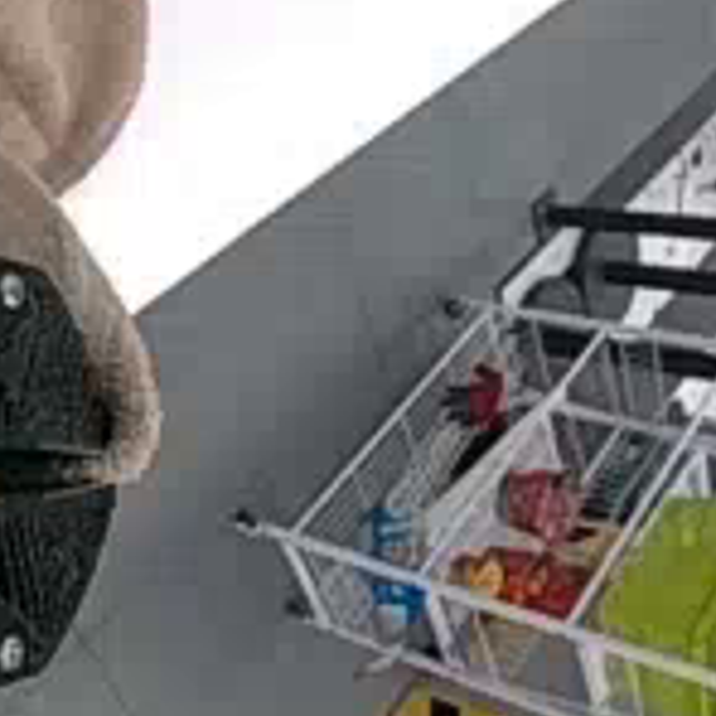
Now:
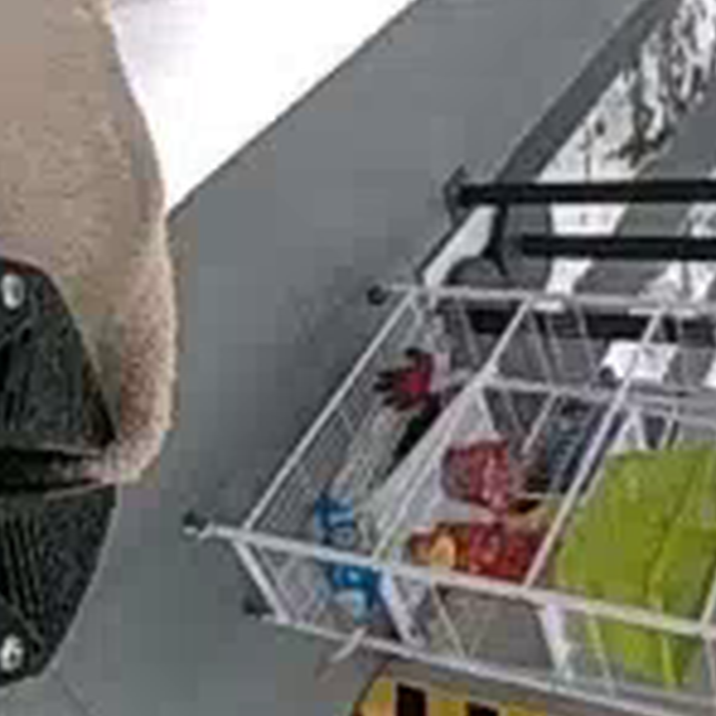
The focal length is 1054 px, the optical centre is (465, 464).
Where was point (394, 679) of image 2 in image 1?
[429, 693]
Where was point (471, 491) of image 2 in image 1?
[524, 519]
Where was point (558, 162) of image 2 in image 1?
[651, 189]
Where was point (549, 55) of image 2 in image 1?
[651, 82]
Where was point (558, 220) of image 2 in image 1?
[644, 249]
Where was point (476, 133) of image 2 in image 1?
[570, 153]
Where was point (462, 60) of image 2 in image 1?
[562, 81]
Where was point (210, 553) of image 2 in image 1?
[259, 551]
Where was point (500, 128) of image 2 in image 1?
[596, 151]
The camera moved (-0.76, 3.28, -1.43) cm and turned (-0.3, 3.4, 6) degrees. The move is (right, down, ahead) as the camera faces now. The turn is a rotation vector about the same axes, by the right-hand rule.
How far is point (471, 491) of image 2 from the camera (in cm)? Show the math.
In image 1: (524, 519)
Lens distortion: small
With the camera's turn undone = (524, 519) rotated by (0.3, -3.4, -6) degrees = (467, 510)
Disparity in y = 510 - 491 = 19 px
Pixels from centre = 510 - 464 = 46 px
Depth = (focal length * move down - pixels from centre * move ahead) / disparity = (1054 * 3.28 - 46 * (-1.43)) / 19 = (3457.12 - (-65.78)) / 19 = 3522.9 / 19 = 185.4 cm
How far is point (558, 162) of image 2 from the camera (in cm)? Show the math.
In image 1: (651, 189)
Lens distortion: small
With the camera's turn undone = (651, 189) rotated by (0.3, -3.4, -6) degrees = (558, 171)
Disparity in y = 171 - 162 = 9 px, too small to triangulate
Estimated depth ~ 293.6 cm
